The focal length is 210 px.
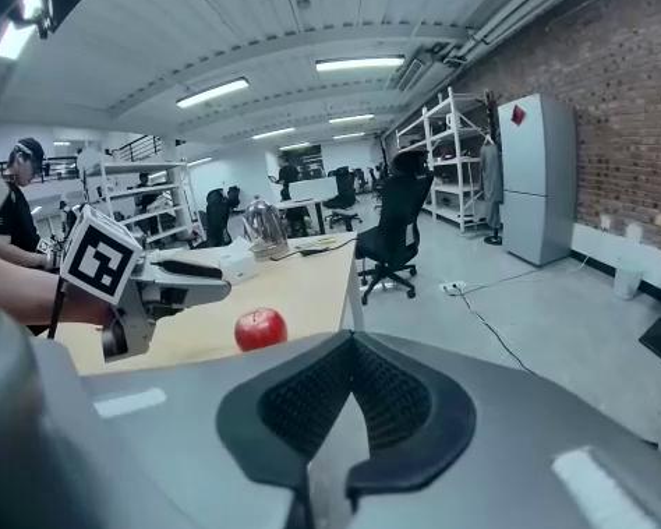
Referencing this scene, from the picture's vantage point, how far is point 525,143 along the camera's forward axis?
45.94 inches

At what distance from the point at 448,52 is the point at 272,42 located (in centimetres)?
244.7

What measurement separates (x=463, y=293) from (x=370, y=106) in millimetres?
4811

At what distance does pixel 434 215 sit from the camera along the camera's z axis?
3407 mm

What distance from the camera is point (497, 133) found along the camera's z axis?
1628mm

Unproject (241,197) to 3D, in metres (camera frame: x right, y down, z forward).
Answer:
(-2.375, -1.704, 5.256)

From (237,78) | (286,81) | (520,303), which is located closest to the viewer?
(520,303)

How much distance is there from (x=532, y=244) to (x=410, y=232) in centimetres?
125.0

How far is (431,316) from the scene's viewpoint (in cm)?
138.1

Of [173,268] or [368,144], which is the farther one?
[368,144]

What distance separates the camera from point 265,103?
11.551ft

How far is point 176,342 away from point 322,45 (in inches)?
123.47

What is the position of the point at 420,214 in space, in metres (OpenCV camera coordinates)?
(1.820, -0.991, 3.947)

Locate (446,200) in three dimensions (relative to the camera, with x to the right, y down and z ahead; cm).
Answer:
(240.4, -128.2, 382.5)

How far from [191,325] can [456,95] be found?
3292 millimetres

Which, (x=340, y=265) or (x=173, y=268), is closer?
(x=173, y=268)

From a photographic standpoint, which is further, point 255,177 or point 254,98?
point 255,177

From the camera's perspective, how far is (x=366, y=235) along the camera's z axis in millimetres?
1882

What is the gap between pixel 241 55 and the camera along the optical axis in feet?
5.80

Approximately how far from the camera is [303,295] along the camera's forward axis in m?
0.50

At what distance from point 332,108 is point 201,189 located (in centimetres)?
411.3

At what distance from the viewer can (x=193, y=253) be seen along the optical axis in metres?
1.05

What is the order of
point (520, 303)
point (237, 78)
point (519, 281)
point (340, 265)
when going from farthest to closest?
point (237, 78), point (519, 281), point (520, 303), point (340, 265)
